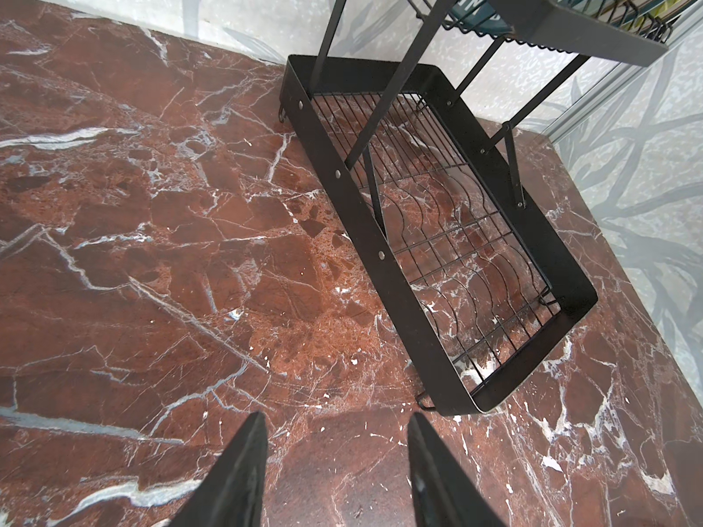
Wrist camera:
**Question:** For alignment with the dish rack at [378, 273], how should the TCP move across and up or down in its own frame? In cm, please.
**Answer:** 3.8 to the right; 5.9 down

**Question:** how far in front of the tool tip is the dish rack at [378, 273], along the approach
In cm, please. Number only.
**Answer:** 20.3

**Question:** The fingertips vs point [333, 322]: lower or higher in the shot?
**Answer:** lower

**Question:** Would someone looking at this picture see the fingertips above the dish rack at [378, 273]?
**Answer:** no

